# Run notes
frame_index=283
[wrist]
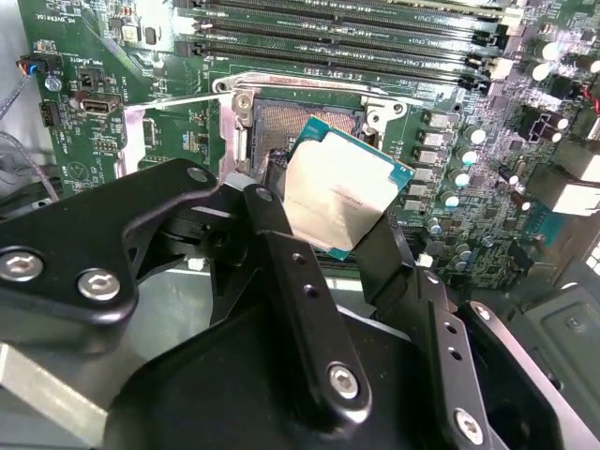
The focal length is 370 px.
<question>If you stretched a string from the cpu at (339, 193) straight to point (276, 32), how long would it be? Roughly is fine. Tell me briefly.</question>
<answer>Somewhere around 3 inches.</answer>
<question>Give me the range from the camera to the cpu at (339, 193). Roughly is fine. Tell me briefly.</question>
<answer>Approximately 6 inches.</answer>
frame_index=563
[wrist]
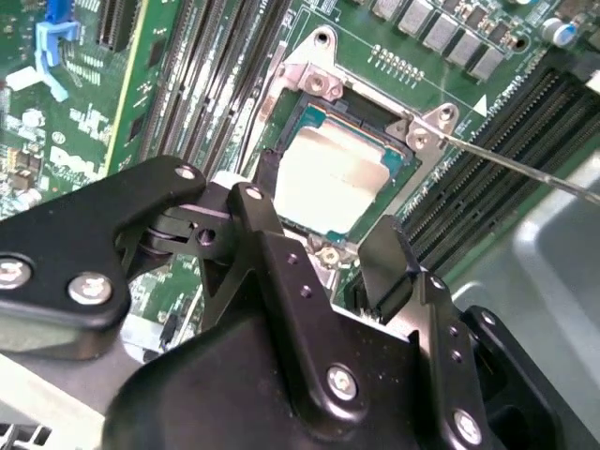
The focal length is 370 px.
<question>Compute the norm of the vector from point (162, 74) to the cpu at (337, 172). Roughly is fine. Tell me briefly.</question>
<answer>3 inches</answer>
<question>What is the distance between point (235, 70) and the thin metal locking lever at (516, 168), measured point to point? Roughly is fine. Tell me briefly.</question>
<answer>Looks like 4 inches.</answer>
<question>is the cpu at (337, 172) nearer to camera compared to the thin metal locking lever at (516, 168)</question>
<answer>Nope</answer>
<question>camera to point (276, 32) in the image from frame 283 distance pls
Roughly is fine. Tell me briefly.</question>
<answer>About 7 inches from the camera.</answer>
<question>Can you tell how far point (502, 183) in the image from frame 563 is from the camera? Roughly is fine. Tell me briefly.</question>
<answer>About 6 inches from the camera.</answer>
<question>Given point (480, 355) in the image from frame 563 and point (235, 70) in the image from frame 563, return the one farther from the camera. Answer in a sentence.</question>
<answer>Point (235, 70) in the image from frame 563 is the farther one.</answer>
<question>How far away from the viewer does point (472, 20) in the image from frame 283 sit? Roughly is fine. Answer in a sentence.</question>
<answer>Its depth is about 7 inches.</answer>
